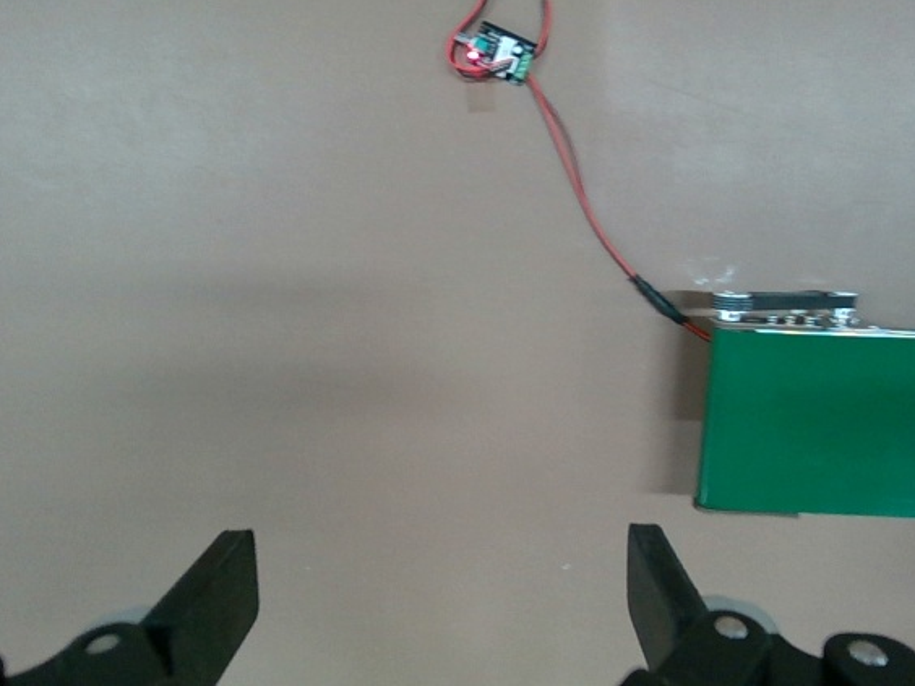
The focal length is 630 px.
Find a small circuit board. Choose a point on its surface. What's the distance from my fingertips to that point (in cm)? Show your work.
Where the fingertips would meet: at (445, 541), depth ≈ 16.4 cm
Small circuit board: at (497, 49), depth ≈ 50.4 cm
Ahead = object depth - fingertip depth = 50.4 - 16.4 = 34.0 cm
Right of the fingertips ≈ 2.0 cm
Down from the fingertips ≈ -26.7 cm
Distance = √(ahead² + right² + down²) = √(34.0² + 2.0² + (-26.7)²) = 43.3 cm
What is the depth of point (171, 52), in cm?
52.6
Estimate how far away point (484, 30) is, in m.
0.507
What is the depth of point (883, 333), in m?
0.476
